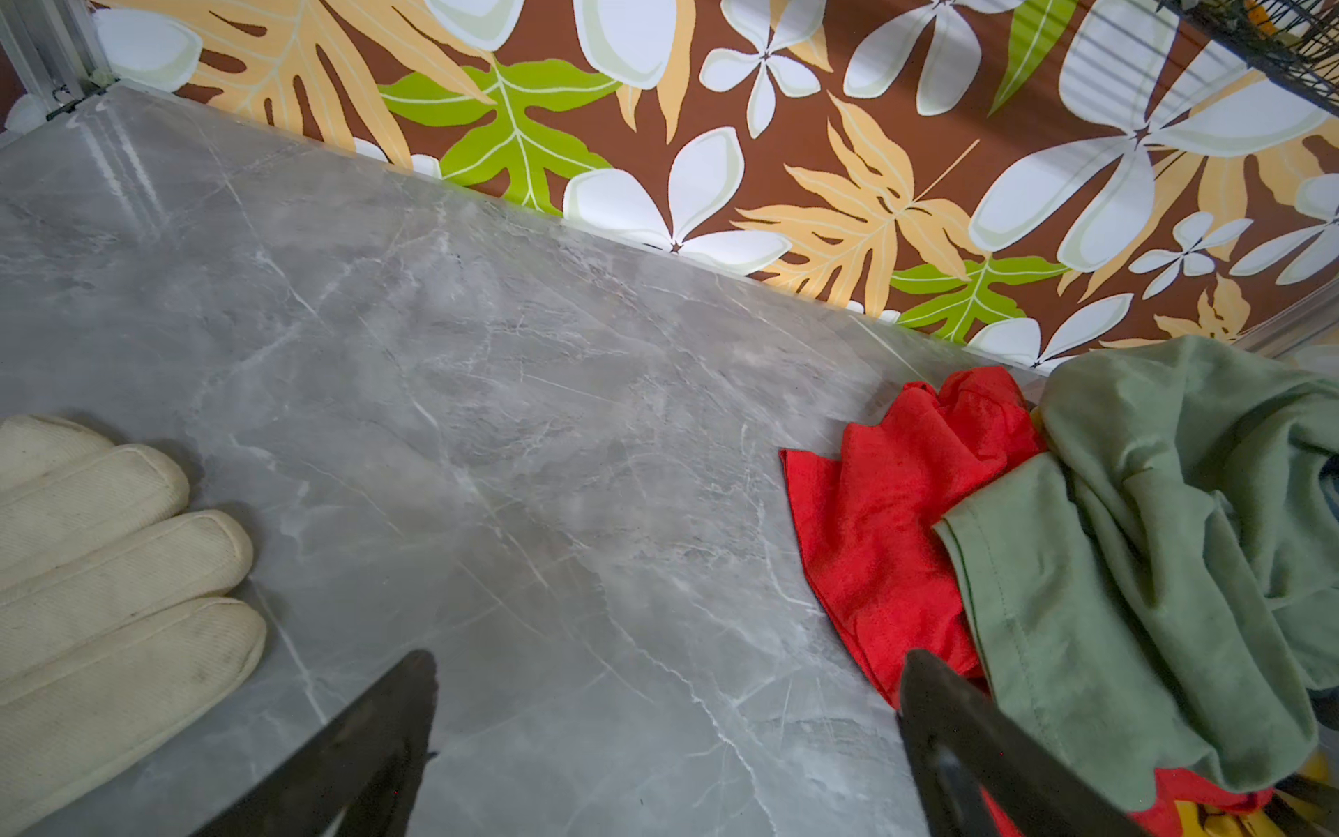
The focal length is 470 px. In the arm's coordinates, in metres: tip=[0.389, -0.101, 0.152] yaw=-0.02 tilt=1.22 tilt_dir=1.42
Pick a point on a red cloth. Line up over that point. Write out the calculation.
Red cloth: pixel (867, 503)
Where the gripper would land: (546, 779)
Error right in the image: about 0.183 m
Error up in the image: about 0.141 m
Image right, in the arm's axes = (cos(yaw), sin(yaw)) = (cos(-0.02), sin(-0.02)) = (1.000, -0.020)
Image up, in the arm's axes = (-sin(yaw), cos(yaw)) = (0.020, 1.000)
Move = error right * image right + error up * image up = 0.183 * (1.000, -0.020) + 0.141 * (0.020, 1.000) = (0.186, 0.137) m
Target = tip + move = (0.389, -0.101) + (0.186, 0.137) = (0.575, 0.036) m
Length of the move = sqrt(0.186^2 + 0.137^2) = 0.231 m
Already lined up (within 0.02 m)? 0.231 >= 0.02, so no
